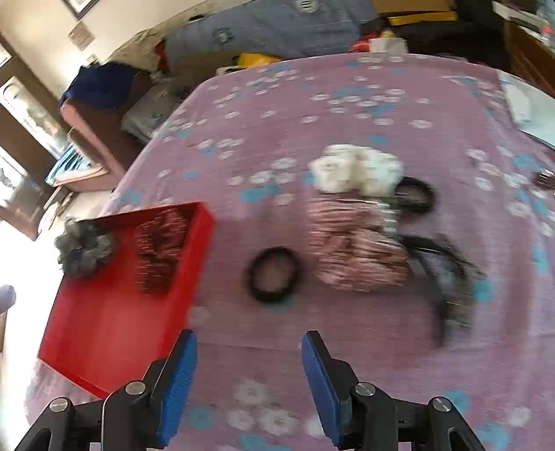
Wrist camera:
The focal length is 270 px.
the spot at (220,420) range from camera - 0.179m
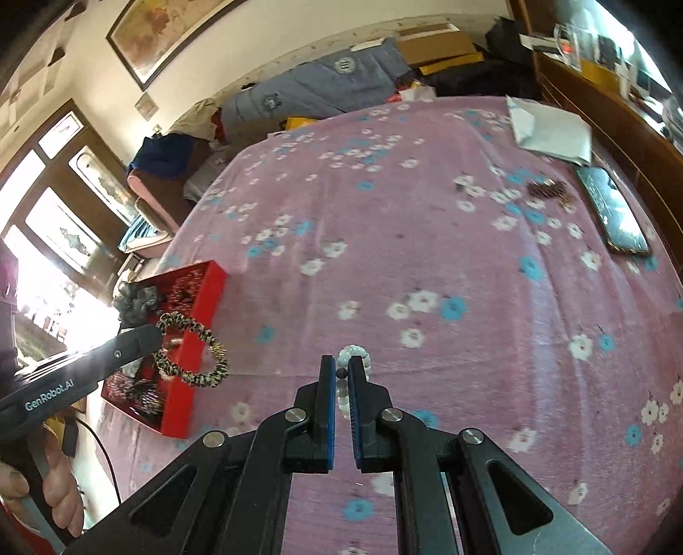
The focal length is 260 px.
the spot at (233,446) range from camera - 0.066m
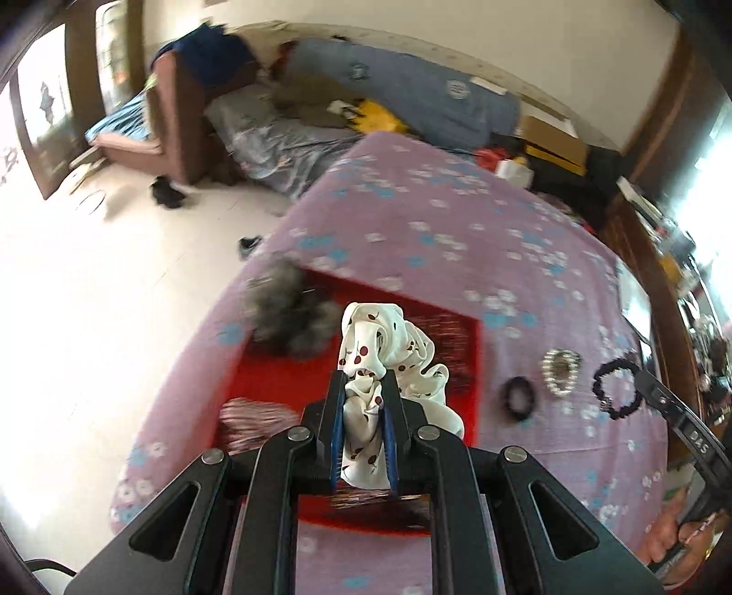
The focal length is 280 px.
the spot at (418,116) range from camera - 1.246m
